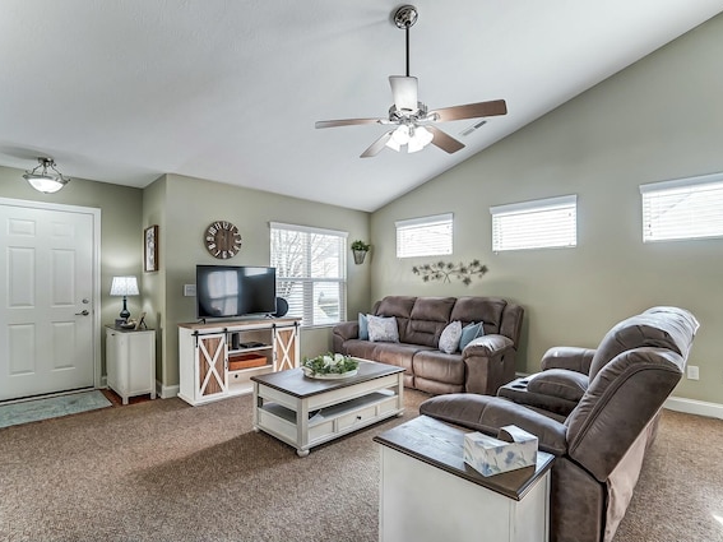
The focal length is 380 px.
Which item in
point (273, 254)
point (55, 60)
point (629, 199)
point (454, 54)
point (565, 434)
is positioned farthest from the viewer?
point (273, 254)

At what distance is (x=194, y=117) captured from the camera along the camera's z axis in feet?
10.9

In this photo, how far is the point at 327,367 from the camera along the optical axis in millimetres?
3138

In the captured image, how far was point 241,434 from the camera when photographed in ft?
10.3

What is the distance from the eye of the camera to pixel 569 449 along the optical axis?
161 centimetres

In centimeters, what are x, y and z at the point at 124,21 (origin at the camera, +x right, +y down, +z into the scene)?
(-145, -153, 232)

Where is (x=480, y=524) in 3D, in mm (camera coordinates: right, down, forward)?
(431, 921, 1376)

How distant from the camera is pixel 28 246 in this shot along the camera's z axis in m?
4.11

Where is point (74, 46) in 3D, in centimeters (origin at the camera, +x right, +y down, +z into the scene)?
(-185, -145, 244)

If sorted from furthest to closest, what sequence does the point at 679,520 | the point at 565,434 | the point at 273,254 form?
1. the point at 273,254
2. the point at 679,520
3. the point at 565,434

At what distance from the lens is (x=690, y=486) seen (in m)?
2.37

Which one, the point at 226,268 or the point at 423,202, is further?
the point at 423,202

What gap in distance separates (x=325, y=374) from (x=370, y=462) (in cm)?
75

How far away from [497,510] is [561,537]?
598mm

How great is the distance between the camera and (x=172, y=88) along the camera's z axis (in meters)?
2.93

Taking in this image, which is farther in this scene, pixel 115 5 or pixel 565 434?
pixel 115 5

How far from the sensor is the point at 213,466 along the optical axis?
2610 millimetres

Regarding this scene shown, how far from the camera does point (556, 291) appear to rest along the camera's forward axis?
4.33 metres

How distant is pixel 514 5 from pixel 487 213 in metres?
2.47

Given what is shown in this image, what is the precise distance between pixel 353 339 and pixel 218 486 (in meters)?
2.95

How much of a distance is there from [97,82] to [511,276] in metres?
4.49

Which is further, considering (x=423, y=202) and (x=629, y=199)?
(x=423, y=202)

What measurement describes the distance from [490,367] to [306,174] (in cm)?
308
